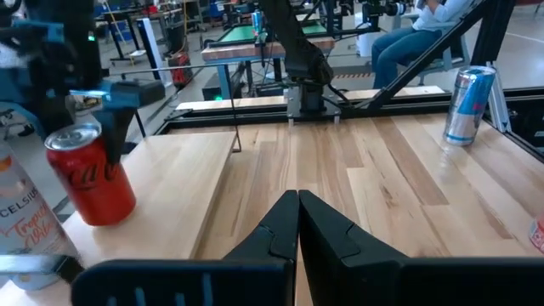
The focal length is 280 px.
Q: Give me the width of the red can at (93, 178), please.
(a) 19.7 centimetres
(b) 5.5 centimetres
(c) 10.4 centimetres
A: (b) 5.5 centimetres
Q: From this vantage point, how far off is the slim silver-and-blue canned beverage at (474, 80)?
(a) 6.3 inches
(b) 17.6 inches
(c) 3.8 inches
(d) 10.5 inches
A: (b) 17.6 inches
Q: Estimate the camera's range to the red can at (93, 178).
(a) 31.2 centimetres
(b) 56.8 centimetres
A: (a) 31.2 centimetres
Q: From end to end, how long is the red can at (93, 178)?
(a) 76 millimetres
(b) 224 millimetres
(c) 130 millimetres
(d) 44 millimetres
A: (c) 130 millimetres
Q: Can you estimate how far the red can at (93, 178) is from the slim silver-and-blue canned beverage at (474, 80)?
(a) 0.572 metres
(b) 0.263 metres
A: (a) 0.572 metres
